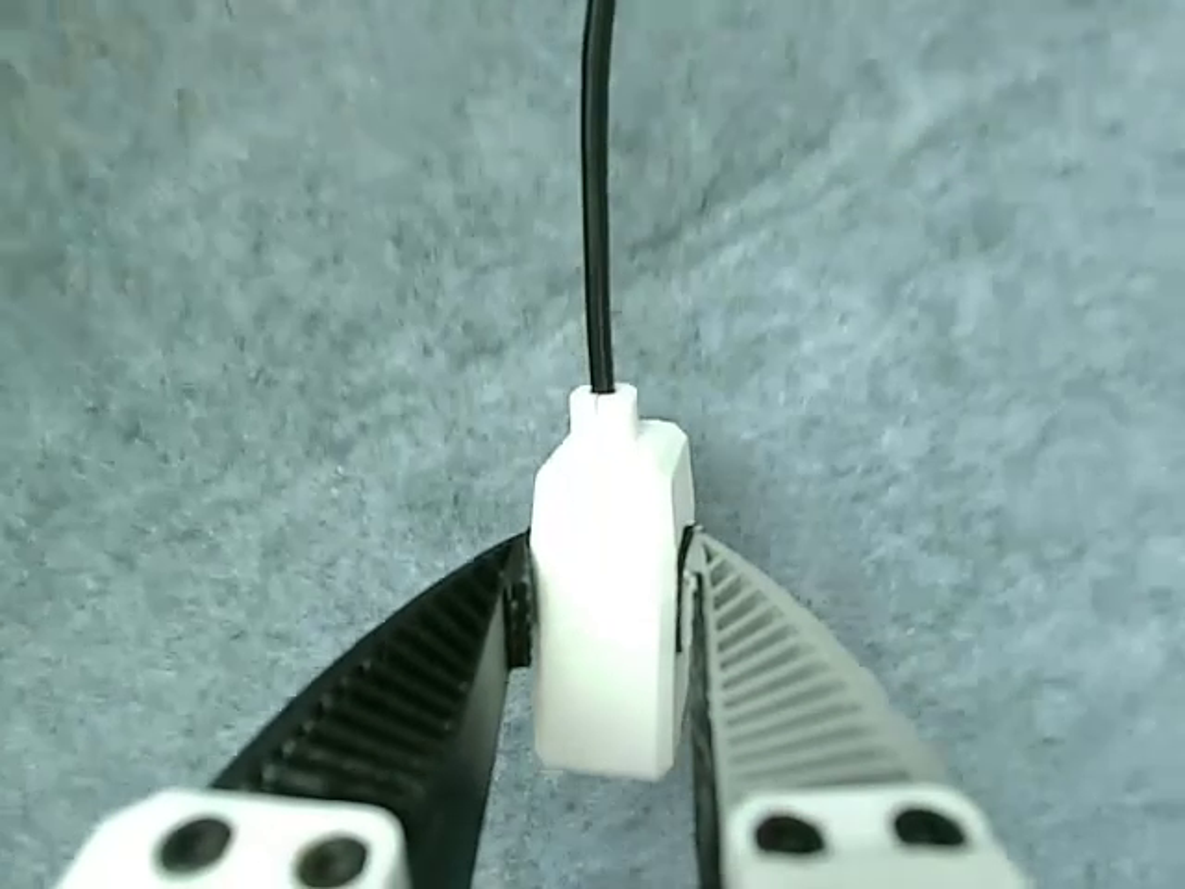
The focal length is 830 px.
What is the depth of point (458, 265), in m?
0.145
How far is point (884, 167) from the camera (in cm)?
13.3
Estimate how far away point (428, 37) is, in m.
0.129
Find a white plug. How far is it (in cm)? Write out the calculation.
Pixel: (610, 593)
Opposite edges: (593, 772), (622, 384)
Apparent span = sqrt((622 - 593)**2 + (772 - 384)**2) = 389 px
Physical span ~ 6.1 cm
Depth = focal length * physical span / apparent span = 830 * 6.1 / 389 = 13.0 cm
